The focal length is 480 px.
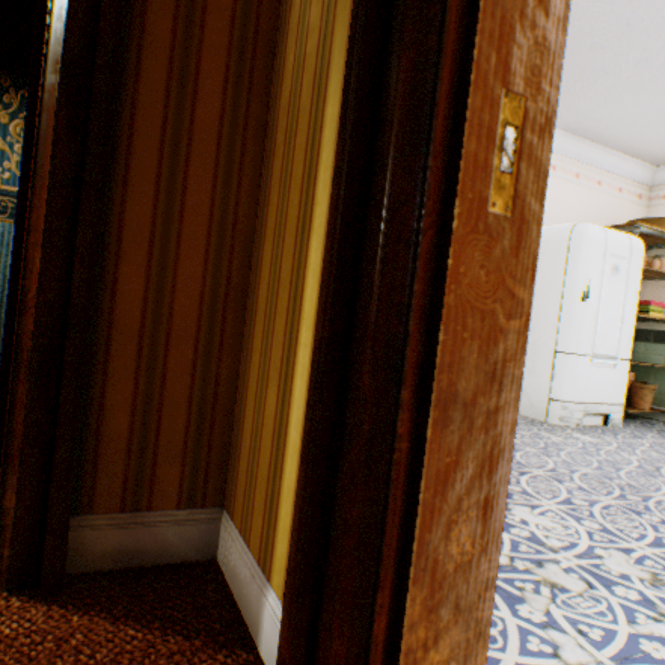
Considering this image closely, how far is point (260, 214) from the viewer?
146 centimetres

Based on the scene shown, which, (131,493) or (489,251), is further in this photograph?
(131,493)

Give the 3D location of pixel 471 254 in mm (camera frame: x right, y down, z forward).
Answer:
(213, -121, 752)

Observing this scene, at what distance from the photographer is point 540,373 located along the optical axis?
506 cm

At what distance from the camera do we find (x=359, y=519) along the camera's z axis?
0.77 meters

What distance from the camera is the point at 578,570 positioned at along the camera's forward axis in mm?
1761

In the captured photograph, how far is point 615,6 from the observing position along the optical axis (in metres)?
3.46

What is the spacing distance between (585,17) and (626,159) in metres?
3.07

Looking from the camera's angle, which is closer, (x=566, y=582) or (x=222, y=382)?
(x=222, y=382)

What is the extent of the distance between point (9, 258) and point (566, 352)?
471 cm

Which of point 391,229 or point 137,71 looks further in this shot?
point 137,71

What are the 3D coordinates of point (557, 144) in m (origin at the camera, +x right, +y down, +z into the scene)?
(2.58, -2.17, 5.65)

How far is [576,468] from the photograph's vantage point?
10.6 ft

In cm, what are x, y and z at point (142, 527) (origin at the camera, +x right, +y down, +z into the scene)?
(-56, 57, 140)

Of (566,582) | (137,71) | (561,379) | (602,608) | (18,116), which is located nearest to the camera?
(137,71)

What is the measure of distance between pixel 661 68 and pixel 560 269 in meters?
1.84

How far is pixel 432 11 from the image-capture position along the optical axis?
741 millimetres

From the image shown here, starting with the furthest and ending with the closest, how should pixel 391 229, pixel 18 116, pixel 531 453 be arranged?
1. pixel 531 453
2. pixel 18 116
3. pixel 391 229

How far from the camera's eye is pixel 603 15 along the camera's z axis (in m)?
3.57

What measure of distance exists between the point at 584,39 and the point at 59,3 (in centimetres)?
408

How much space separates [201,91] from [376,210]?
0.90 meters

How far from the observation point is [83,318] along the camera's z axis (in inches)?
47.4

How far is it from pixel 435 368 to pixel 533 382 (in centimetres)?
482
